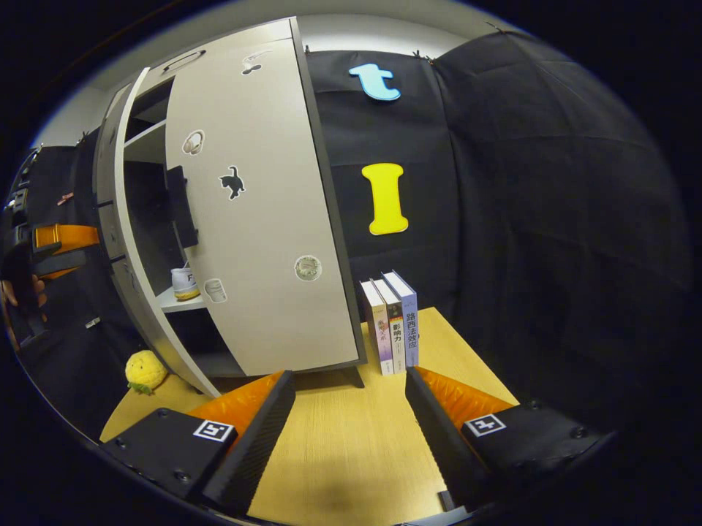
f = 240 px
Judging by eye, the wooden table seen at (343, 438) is 340mm from the camera.
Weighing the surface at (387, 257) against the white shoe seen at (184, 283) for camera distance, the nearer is the white shoe seen at (184, 283).
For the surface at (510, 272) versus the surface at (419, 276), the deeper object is the surface at (419, 276).
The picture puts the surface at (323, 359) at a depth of 435mm.
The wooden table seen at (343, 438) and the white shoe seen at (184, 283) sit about 491mm from each other.
